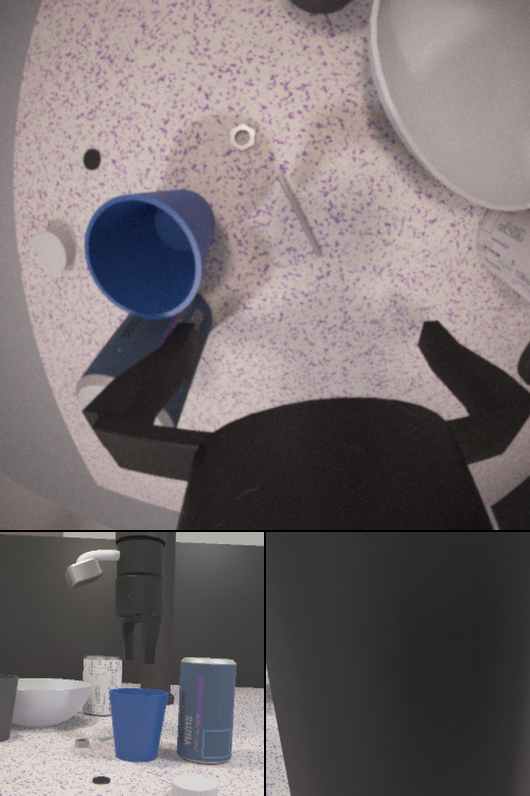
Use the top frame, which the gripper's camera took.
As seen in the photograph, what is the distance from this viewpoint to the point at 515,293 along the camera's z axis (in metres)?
0.229

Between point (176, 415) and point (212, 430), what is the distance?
20.6 centimetres

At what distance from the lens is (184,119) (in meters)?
0.195

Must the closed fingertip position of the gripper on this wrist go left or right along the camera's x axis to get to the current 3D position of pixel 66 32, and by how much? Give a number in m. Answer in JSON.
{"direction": "left", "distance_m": 0.193}

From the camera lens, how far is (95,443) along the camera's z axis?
378 millimetres

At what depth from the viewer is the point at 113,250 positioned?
0.176 m

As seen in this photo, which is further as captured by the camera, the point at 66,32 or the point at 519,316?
the point at 519,316

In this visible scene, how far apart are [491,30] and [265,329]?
0.315 m

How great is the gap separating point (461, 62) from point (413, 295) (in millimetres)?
197

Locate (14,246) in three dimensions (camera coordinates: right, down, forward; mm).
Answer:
(-1037, -74, 948)

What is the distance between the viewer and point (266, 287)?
243 mm

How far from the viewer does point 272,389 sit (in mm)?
289

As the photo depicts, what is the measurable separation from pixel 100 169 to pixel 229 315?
6.45 inches

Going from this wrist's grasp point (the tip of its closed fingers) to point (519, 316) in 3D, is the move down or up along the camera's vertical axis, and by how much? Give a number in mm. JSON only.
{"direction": "down", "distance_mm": 25}

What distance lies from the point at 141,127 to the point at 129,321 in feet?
0.461

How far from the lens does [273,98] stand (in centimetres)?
18.6

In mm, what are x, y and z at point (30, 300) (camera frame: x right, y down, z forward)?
(-269, 39, 272)

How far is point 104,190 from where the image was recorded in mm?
218

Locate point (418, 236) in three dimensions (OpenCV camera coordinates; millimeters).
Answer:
(121, -23, 216)

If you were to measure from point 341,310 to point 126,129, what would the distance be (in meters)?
0.227

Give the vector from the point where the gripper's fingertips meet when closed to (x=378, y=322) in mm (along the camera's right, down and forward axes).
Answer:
(79, 19, 124)

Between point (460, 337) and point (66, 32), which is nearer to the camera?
point (66, 32)

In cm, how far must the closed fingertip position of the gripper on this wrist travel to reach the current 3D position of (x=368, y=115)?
15.7

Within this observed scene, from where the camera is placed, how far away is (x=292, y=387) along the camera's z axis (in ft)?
0.936
